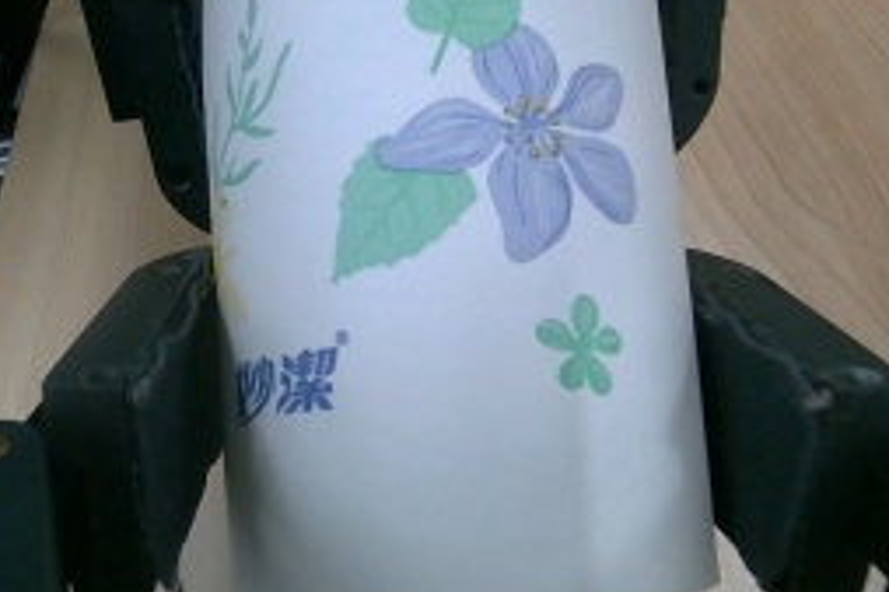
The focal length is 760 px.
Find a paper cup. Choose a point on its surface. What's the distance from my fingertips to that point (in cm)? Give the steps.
Where the fingertips would meet: at (436, 306), depth ≈ 11.2 cm
Paper cup: at (467, 474), depth ≈ 6.7 cm
Forward = object depth - fingertip depth = 6.7 - 11.2 = -4.5 cm
Right of the fingertips ≈ -0.1 cm
Down from the fingertips ≈ 1.2 cm
Distance = √(forward² + right² + down²) = √((-4.5)² + (-0.1)² + 1.2²) = 4.7 cm
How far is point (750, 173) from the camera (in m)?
0.23
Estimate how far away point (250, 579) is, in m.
0.08
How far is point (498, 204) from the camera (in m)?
0.07
